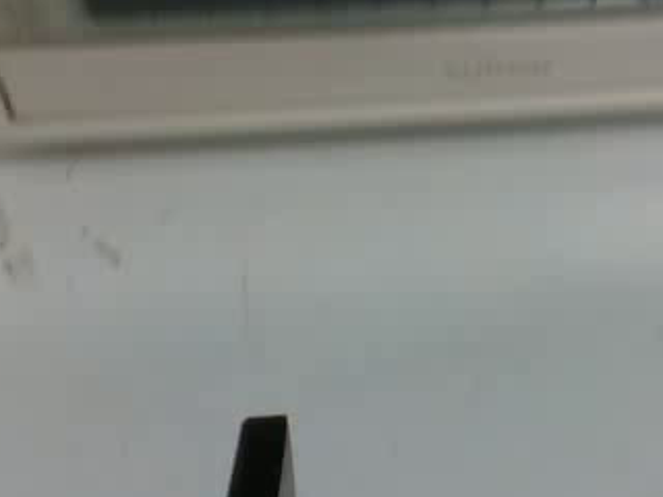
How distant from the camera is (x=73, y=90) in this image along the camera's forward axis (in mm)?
493

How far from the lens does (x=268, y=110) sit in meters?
0.510

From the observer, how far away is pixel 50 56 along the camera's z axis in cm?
47.7

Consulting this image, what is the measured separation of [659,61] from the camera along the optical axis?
51.2 centimetres

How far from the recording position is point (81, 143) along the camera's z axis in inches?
20.89
